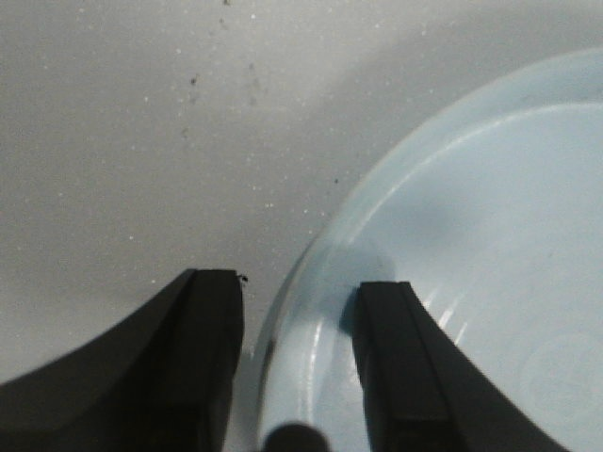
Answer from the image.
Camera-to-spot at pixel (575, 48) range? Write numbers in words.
Twelve centimetres

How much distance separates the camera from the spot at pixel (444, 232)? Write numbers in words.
Thirteen centimetres

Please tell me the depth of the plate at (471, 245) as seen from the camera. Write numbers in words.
Thirteen centimetres

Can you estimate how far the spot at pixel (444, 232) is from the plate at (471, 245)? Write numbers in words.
One centimetre

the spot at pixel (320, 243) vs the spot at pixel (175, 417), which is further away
The spot at pixel (320, 243)

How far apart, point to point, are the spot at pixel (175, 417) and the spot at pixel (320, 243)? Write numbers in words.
Six centimetres

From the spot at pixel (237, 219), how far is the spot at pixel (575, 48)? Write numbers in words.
Ten centimetres

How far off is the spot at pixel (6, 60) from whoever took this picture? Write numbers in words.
Eleven centimetres

